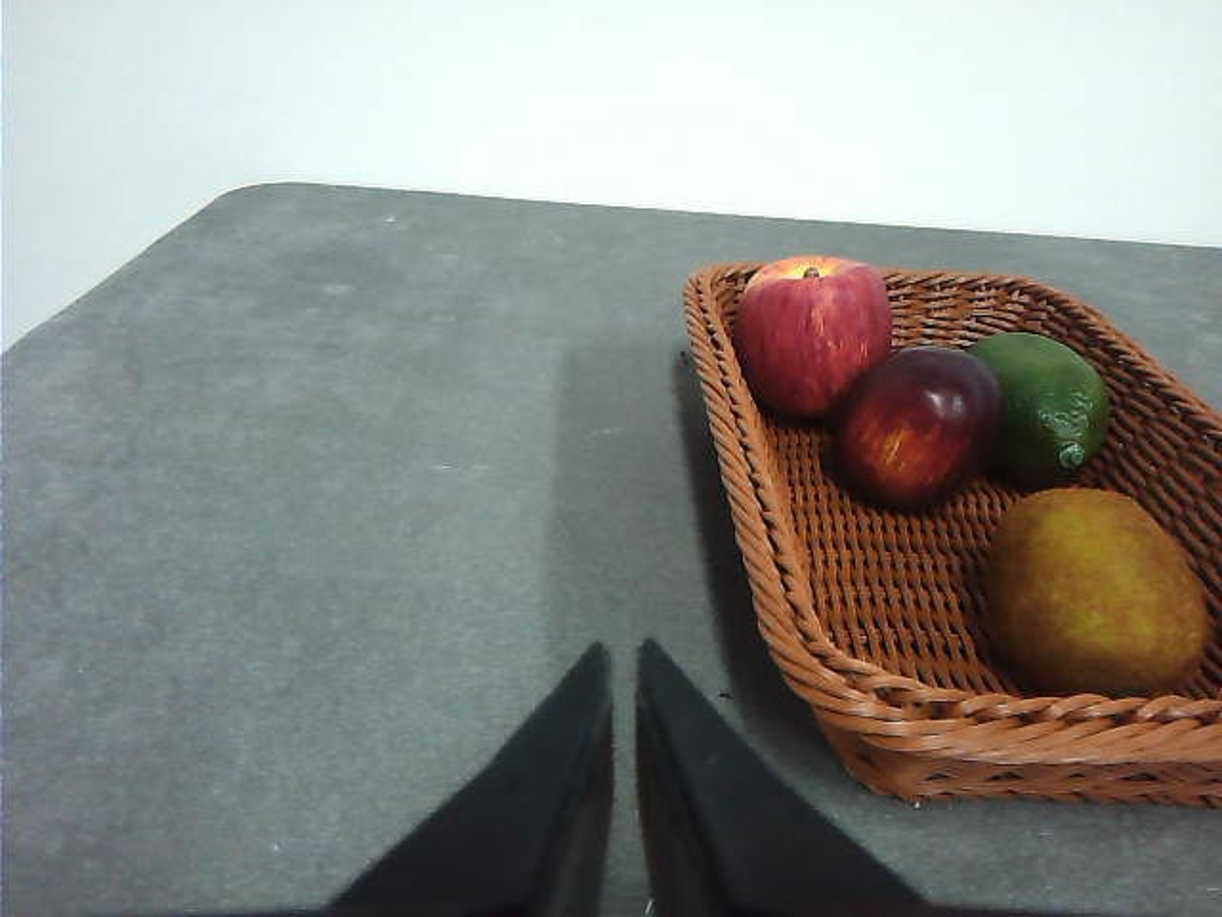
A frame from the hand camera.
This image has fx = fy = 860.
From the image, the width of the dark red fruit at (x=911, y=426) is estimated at 6 cm.
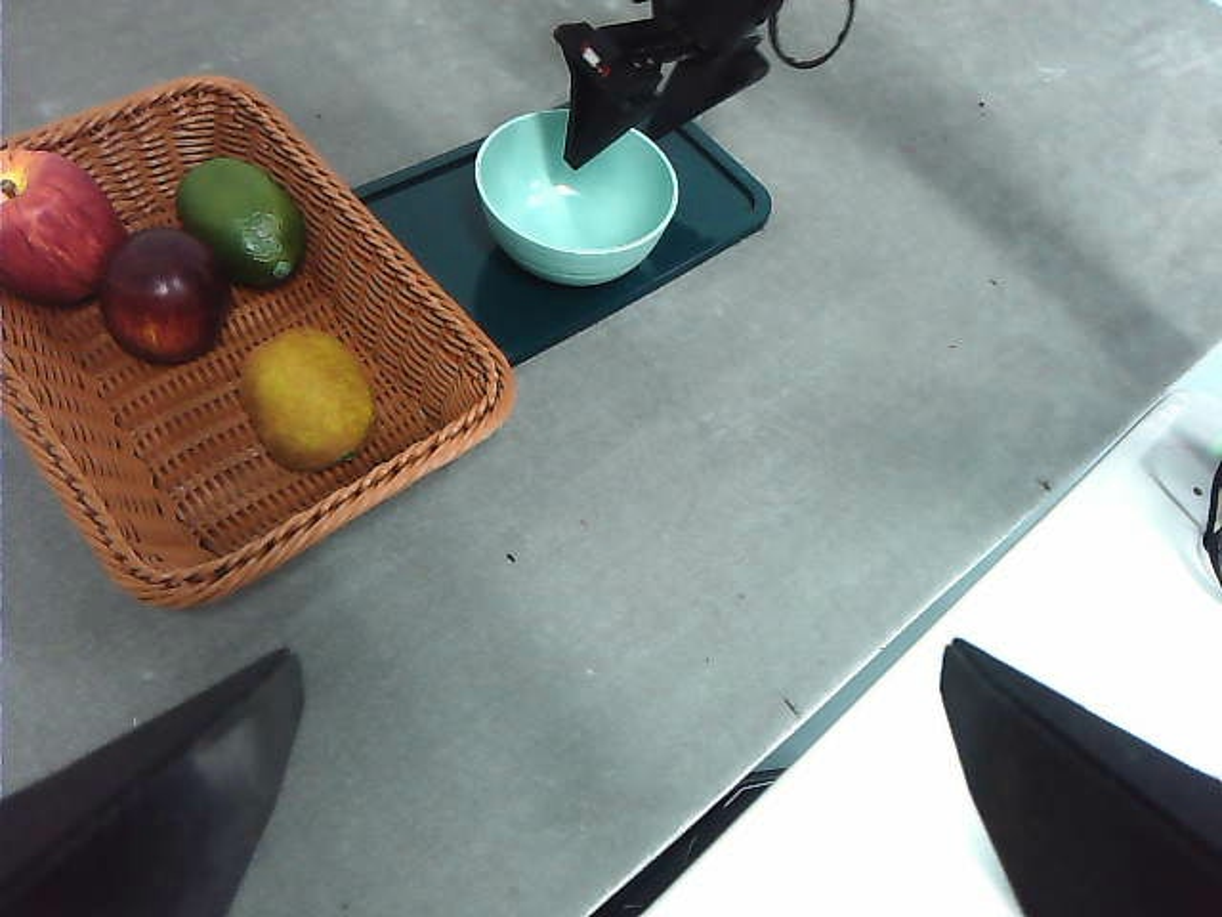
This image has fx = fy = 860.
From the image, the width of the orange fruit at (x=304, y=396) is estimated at 6 cm.
